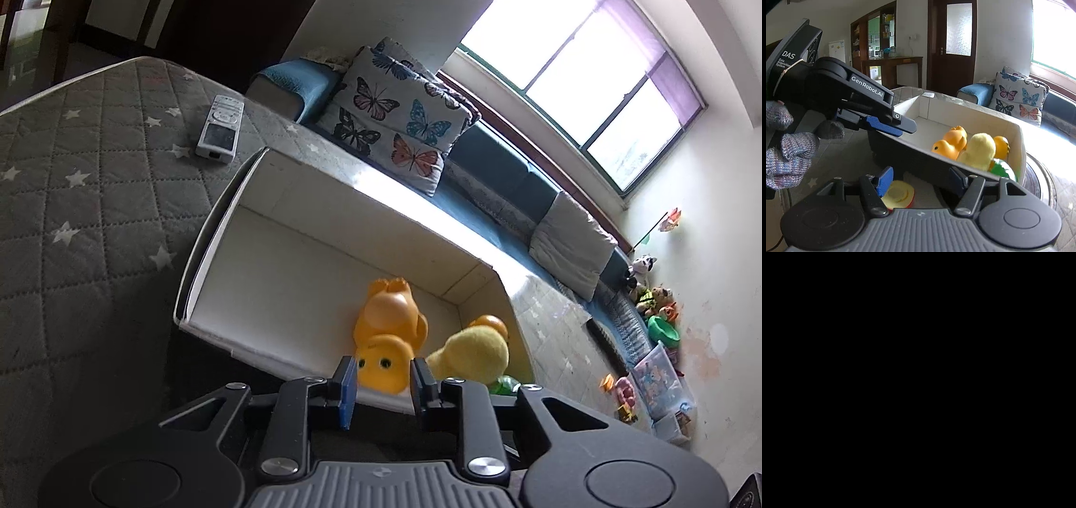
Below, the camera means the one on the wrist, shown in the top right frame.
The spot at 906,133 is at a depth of 0.346 metres.
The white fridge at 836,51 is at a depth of 3.009 metres.
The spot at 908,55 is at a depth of 2.394 metres.
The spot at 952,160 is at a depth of 0.181 metres.
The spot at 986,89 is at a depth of 1.291 metres.
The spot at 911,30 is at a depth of 2.101 metres.
